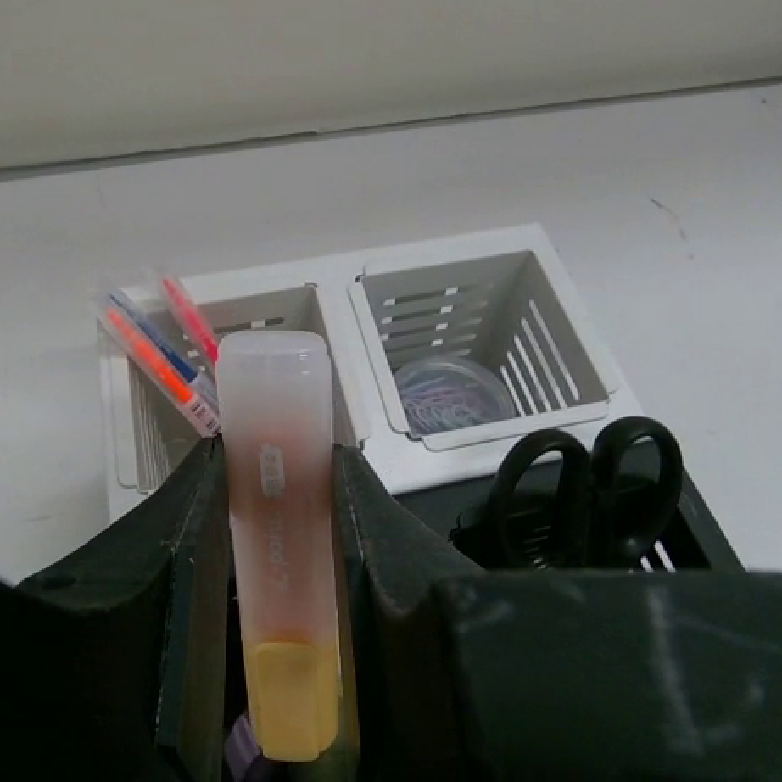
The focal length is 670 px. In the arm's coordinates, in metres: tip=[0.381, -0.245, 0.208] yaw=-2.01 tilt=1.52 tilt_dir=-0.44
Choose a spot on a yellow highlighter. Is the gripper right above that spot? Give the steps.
Yellow highlighter: at (273, 375)
Where the gripper would land: (288, 456)
Error right in the image ≈ -0.002 m
Error up in the image ≈ 0.005 m
Image right, in the arm's axes = (cos(yaw), sin(yaw)) = (cos(-2.01), sin(-2.01)) = (-0.425, -0.905)
Image up, in the arm's axes = (-sin(yaw), cos(yaw)) = (0.905, -0.425)
Move = error right * image right + error up * image up = -0.002 * (-0.425, -0.905) + 0.005 * (0.905, -0.425) = (0.005, 0.000) m
New position = tip + move = (0.381, -0.245) + (0.005, 0.000) = (0.386, -0.245) m
Distance to move = sqrt(0.005^2 + 0.000^2) = 0.005 m
Lined up (within 0.02 m)? 0.005 < 0.02, so yes
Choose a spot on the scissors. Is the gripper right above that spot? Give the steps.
Scissors: at (599, 519)
Where the gripper would land: (288, 456)
Error right in the image ≈ 0.096 m
Error up in the image ≈ 0.011 m (as if seen from straight overhead; perspective puts the point's pixel below the landing spot)
Image right, in the arm's axes = (cos(yaw), sin(yaw)) = (cos(-2.01), sin(-2.01)) = (-0.425, -0.905)
Image up, in the arm's axes = (-sin(yaw), cos(yaw)) = (0.905, -0.425)
Move = error right * image right + error up * image up = 0.096 * (-0.425, -0.905) + 0.011 * (0.905, -0.425) = (-0.031, -0.092) m
New position = tip + move = (0.381, -0.245) + (-0.031, -0.092) = (0.350, -0.337) m
Distance to move = sqrt((-0.031)^2 + (-0.092)^2) = 0.097 m
Lined up (within 0.02 m)? 0.097 >= 0.02, so no
